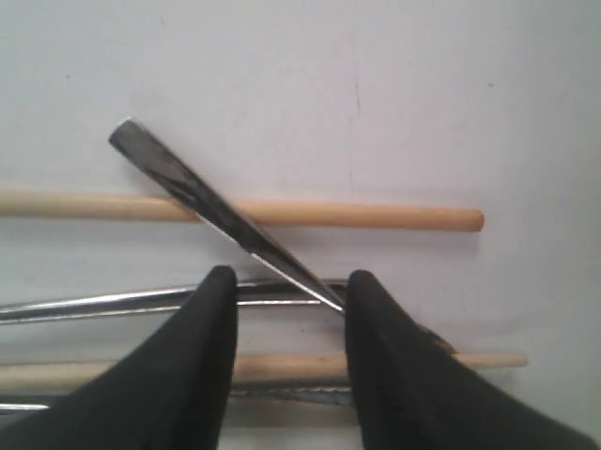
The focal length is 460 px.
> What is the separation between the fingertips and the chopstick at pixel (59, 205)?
Around 7.8 centimeters
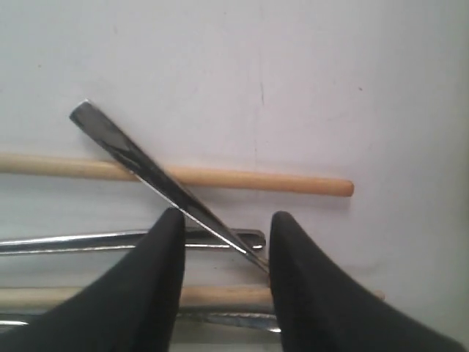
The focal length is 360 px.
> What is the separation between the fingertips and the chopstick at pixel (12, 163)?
Around 8.9 centimeters
